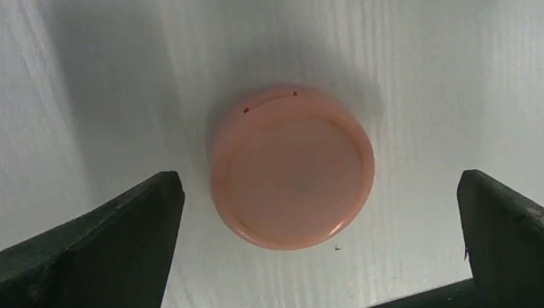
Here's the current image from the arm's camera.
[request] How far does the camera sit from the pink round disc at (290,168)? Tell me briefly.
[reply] I'd estimate 6.3 inches.
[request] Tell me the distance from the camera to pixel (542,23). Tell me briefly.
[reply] It's 6.8 inches away.
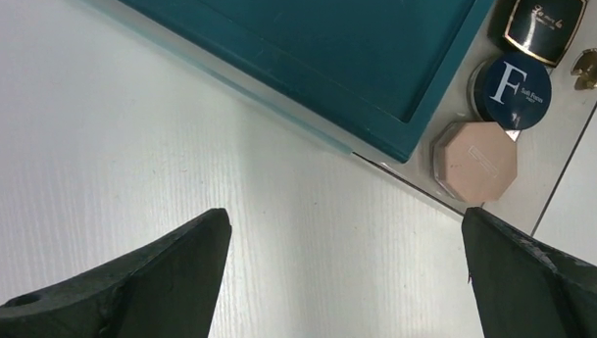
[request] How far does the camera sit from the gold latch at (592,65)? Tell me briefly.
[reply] I'd estimate 12.0 inches.
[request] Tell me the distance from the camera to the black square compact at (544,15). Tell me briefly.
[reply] It's 12.5 inches away.
